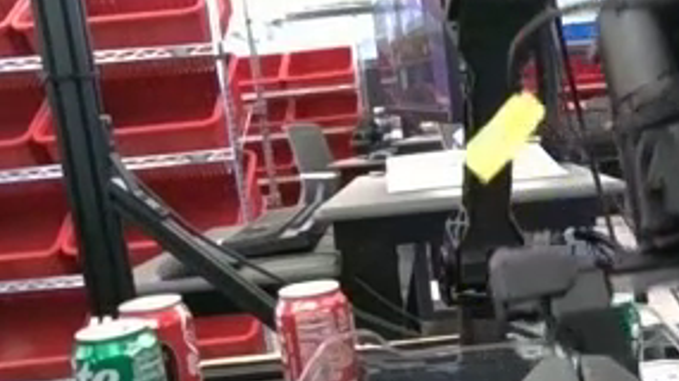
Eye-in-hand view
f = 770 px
point column 25, row 320 to point column 301, row 70 straight line (m)	2.59
camera distance difference point column 301, row 70 vs point column 25, row 320 (m)	2.20
camera range gap point column 306, row 82 over point column 5, row 234 (m)	2.13
est. distance point column 5, row 234 to point column 477, row 205 (m)	2.34
distance from camera to point column 675, row 179 (m)	0.28
measured distance point column 8, row 303 to point column 306, row 82 (m)	2.55
depth to point column 8, row 303 (m)	2.66
estimated depth of point column 477, row 205 (m)	0.70
